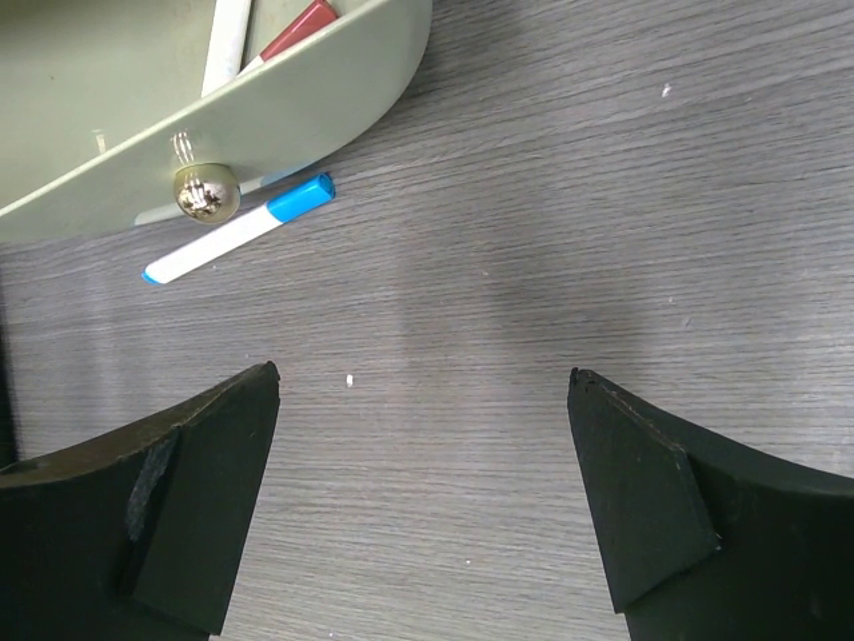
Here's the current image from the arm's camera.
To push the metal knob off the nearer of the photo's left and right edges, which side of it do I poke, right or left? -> Right.
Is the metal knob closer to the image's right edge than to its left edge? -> No.
